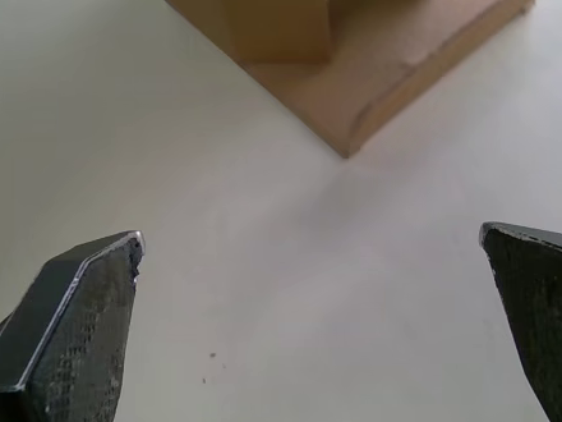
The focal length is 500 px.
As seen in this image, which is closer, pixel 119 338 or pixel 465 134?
pixel 119 338

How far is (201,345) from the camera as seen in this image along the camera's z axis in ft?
0.510

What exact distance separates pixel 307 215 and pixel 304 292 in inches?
1.09

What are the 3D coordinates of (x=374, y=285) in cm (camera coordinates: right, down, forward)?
(2.8, 2.3, 15.1)

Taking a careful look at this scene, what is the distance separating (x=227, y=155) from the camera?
0.190m

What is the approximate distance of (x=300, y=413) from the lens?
5.47 inches

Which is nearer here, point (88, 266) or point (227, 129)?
point (88, 266)

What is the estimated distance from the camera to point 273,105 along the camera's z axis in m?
0.197

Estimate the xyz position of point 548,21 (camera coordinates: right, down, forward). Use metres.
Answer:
(0.099, -0.070, 0.184)

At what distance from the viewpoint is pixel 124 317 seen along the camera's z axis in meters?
0.089

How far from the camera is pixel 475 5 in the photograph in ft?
0.642

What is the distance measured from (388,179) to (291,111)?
4.9 cm

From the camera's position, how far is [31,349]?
0.061 metres

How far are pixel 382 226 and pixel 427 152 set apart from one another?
1.25 inches

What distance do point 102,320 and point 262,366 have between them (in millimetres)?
79

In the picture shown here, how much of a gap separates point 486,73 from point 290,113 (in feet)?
0.238

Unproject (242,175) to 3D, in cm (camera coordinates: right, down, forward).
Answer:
(-1.4, -1.3, 18.4)

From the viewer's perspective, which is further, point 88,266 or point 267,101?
point 267,101

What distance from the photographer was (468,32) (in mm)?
180

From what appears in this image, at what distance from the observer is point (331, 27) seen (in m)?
0.207

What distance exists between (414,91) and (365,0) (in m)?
0.056
